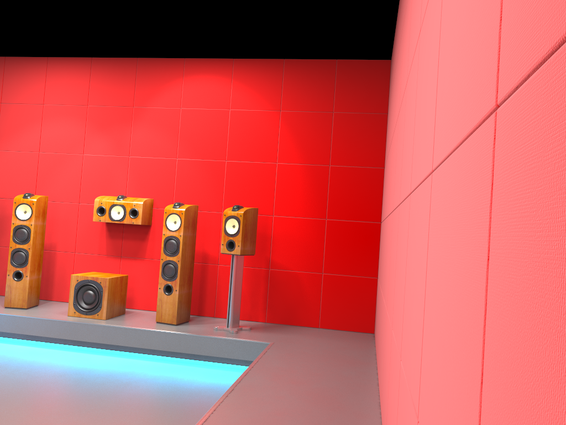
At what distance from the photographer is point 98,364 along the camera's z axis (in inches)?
148

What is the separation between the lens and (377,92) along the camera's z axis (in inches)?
178

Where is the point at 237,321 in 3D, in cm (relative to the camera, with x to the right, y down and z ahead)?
(-38, 93, 419)

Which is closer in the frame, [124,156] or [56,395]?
[56,395]

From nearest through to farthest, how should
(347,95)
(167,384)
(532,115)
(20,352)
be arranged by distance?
1. (532,115)
2. (167,384)
3. (20,352)
4. (347,95)

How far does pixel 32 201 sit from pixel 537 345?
4783 mm

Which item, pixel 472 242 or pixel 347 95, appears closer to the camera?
pixel 472 242

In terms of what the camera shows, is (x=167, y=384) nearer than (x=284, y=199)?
Yes

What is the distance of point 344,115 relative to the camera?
4.55 metres

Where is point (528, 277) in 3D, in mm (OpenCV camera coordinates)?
(187, 50, 375)

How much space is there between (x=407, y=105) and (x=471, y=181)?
4.51ft

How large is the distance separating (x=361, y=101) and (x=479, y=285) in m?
4.18

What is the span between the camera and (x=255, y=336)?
3972 millimetres

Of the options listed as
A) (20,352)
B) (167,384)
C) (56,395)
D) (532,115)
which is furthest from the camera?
(20,352)

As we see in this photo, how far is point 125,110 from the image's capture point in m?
4.92

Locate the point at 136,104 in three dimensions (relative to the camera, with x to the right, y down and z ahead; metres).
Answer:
(-1.46, -1.08, 4.90)

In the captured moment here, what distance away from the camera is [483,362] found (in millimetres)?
498

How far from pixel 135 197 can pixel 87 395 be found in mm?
2129

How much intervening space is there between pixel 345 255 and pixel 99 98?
293 centimetres

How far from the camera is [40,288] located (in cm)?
464

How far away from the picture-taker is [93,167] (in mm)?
4948

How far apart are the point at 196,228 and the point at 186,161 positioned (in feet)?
2.53

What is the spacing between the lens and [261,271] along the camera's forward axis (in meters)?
4.61
